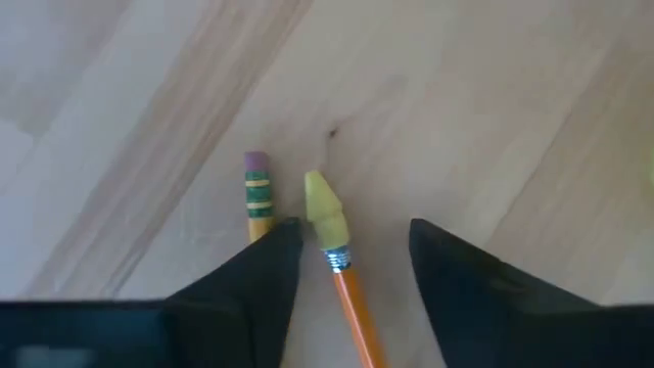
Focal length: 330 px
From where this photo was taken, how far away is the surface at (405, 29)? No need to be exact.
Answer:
The depth is 11 cm.
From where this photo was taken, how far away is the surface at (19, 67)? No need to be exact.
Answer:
The depth is 10 cm.
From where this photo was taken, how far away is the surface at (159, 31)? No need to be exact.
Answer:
The depth is 10 cm.
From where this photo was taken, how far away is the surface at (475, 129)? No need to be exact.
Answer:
The depth is 11 cm.
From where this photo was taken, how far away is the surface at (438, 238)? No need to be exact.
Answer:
The depth is 9 cm.
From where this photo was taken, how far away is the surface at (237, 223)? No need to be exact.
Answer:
The depth is 11 cm.
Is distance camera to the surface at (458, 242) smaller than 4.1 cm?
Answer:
nope
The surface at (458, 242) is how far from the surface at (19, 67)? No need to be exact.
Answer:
roughly 14 cm
